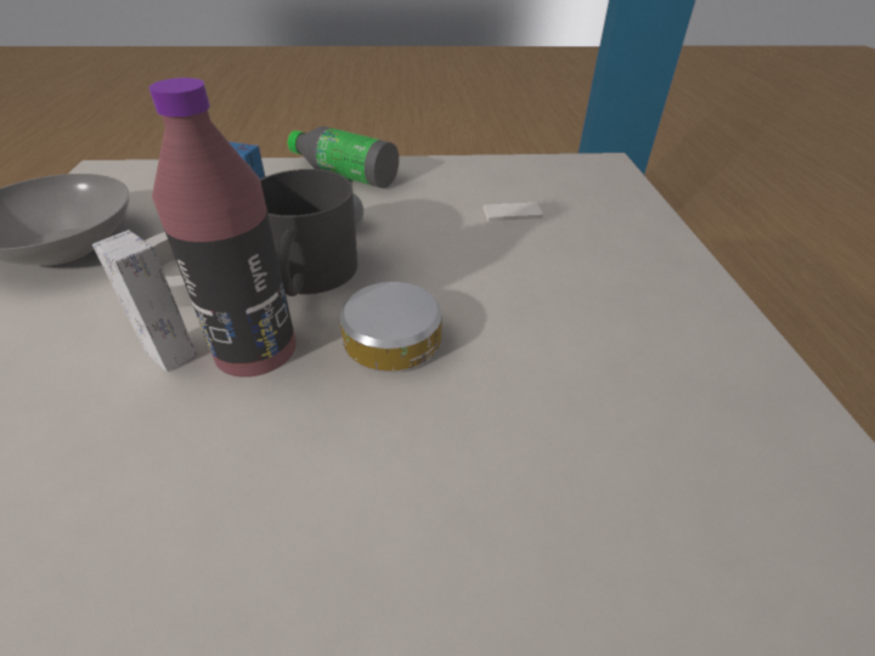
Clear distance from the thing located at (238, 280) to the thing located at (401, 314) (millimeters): 40 millimetres
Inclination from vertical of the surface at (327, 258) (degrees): 2°
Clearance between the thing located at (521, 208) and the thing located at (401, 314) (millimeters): 191 millimetres
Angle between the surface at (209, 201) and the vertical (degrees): 27°
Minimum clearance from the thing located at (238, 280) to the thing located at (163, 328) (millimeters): 13 millimetres
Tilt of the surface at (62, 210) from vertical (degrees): 50°
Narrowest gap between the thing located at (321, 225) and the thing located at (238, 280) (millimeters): 6 millimetres
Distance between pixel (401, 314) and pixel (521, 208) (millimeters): 276 millimetres
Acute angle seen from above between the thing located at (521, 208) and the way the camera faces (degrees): 82°
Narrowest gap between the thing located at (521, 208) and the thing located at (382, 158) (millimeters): 132 millimetres
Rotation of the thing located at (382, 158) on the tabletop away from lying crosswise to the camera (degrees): 30°
